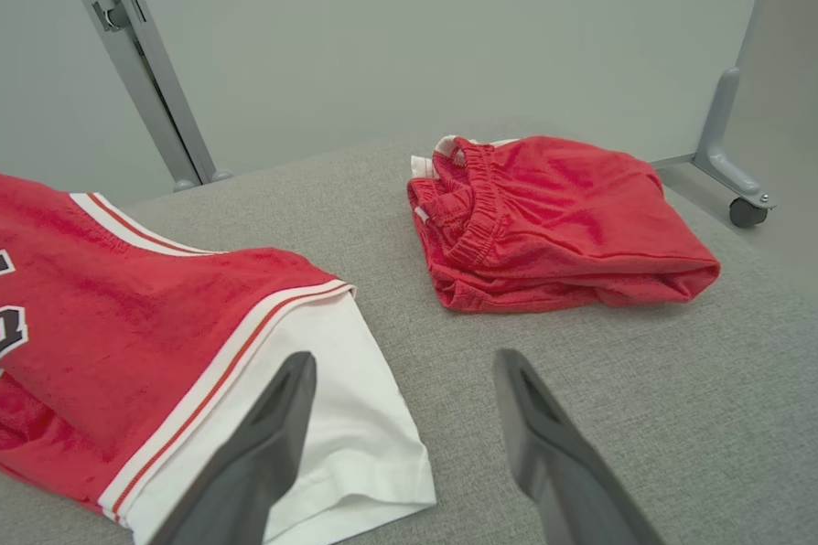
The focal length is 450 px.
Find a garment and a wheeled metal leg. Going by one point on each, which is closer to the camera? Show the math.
Garment: at (503, 197), depth ~ 28.3 cm
Wheeled metal leg: at (756, 202), depth ~ 86.0 cm
Compare the depths: 28.3 < 86.0
Closer: garment
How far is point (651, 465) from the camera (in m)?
0.200
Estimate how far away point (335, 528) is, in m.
0.196
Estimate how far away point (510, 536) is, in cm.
18.8
